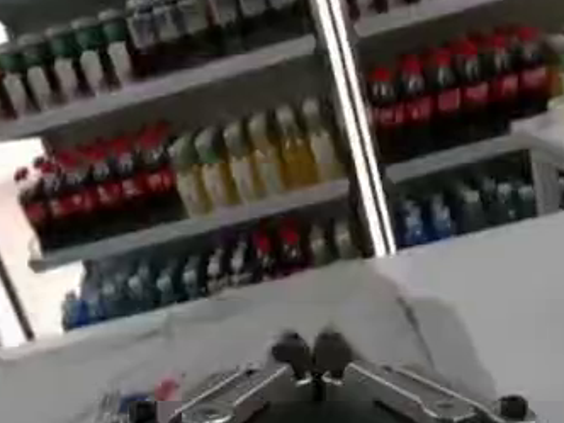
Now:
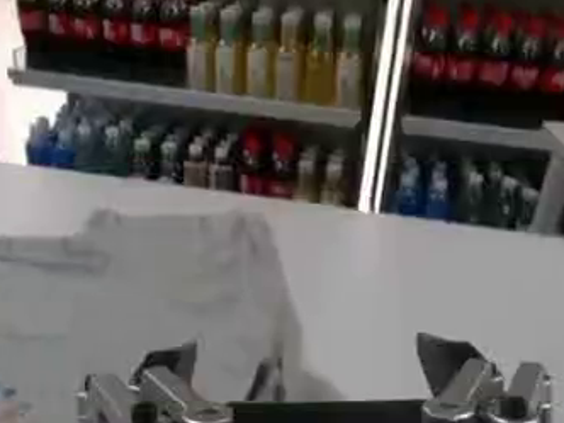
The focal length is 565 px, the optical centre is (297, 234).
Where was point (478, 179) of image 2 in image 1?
[475, 196]
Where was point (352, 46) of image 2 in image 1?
[318, 127]
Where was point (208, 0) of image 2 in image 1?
[180, 137]
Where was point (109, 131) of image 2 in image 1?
[131, 282]
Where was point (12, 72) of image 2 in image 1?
[31, 262]
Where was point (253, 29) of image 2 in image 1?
[228, 145]
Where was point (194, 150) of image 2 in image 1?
[212, 269]
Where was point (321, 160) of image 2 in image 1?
[328, 234]
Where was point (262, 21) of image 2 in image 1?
[233, 136]
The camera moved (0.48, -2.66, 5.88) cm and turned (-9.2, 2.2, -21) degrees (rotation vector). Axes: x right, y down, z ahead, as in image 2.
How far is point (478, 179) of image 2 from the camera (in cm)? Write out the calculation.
In image 1: (475, 196)
Lens distortion: small
Without the rotation = (475, 196) rotated by (9.2, -2.2, 21) degrees = (472, 170)
Shift in y = 170 - 179 = -9 px, too small to triangulate
Depth by eye ≈ 134.5 cm
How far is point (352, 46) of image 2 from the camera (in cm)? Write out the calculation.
In image 1: (318, 127)
Lens distortion: small
Without the rotation = (318, 127) rotated by (9.2, -2.2, 21) degrees = (353, 43)
Shift in y = 43 - 46 = -3 px, too small to triangulate
Depth by eye ≈ 127.6 cm
